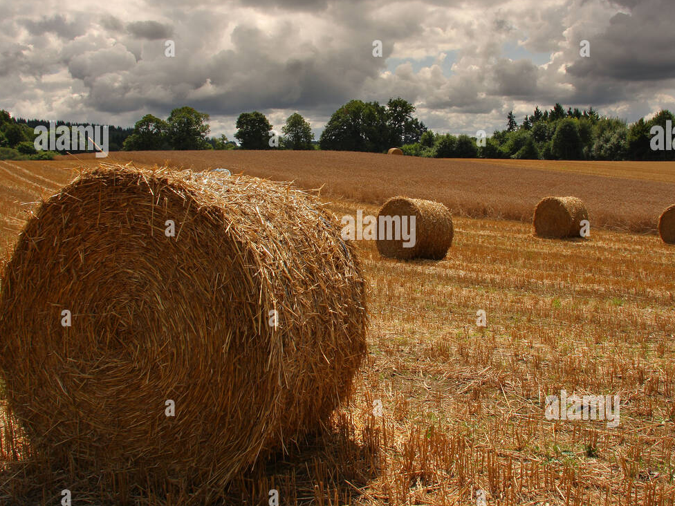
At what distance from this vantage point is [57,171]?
37366mm

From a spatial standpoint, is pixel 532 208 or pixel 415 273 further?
pixel 532 208

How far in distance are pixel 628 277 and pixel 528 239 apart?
6.09m

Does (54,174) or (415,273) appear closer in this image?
(415,273)

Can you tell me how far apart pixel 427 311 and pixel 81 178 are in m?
5.51

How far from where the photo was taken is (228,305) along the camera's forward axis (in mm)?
4090

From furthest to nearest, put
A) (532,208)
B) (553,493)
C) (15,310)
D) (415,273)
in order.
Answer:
(532,208) > (415,273) > (15,310) > (553,493)

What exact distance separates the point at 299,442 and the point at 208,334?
124 centimetres

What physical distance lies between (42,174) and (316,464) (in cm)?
3554

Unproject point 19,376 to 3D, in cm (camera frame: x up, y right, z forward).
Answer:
(-95, -244, 479)

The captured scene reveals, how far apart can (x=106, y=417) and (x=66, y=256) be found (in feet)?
4.03

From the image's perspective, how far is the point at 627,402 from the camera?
540 cm

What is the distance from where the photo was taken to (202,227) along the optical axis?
4.17 meters

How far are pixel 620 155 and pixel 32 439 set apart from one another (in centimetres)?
7595

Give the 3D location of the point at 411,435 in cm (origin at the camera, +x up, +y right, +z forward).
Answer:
(-141, 57, 461)

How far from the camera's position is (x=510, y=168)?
4517 cm

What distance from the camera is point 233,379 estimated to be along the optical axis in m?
4.07

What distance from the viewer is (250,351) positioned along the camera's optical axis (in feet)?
13.2

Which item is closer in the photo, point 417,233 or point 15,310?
point 15,310

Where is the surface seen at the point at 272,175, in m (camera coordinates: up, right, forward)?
(4.77, -4.01, 37.62)

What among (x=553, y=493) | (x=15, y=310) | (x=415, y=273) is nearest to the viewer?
(x=553, y=493)

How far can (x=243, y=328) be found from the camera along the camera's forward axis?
4.04 meters

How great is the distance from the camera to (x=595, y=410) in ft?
17.0
